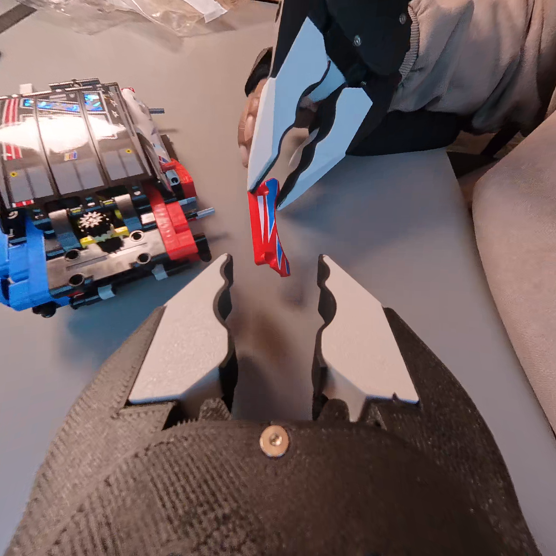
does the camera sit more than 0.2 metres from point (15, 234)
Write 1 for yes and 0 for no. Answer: 0
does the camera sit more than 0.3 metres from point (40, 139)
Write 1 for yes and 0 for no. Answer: 0
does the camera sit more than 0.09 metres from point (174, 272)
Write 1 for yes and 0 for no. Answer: 1
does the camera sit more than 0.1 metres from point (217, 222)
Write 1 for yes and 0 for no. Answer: 1
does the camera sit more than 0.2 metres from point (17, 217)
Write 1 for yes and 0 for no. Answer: 0
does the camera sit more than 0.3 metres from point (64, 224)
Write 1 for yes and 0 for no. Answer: 0
